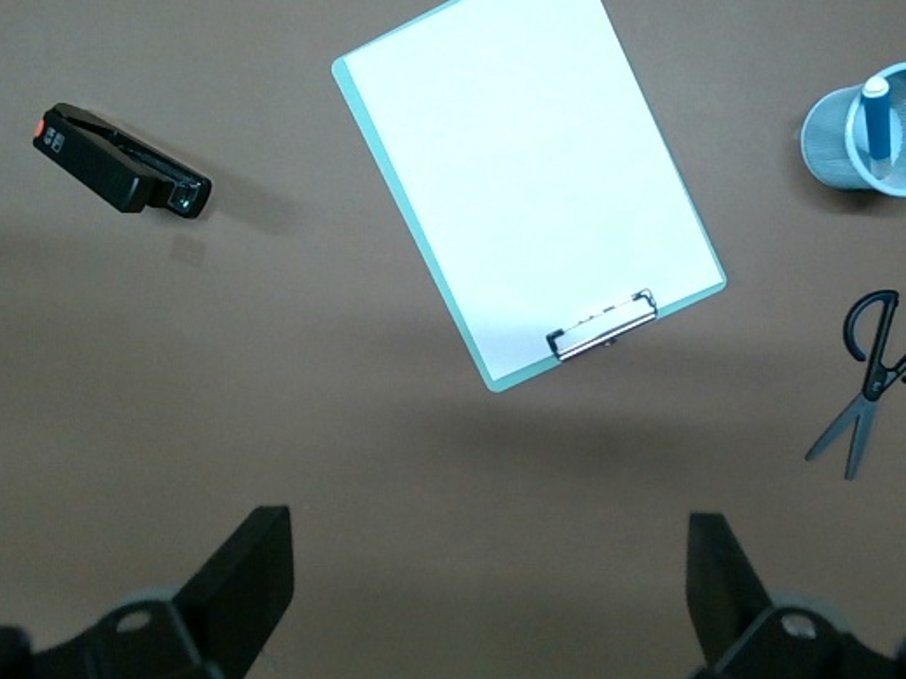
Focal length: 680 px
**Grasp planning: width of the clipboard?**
Maybe 8.7 in.

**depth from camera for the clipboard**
The clipboard sits about 21.9 in away.

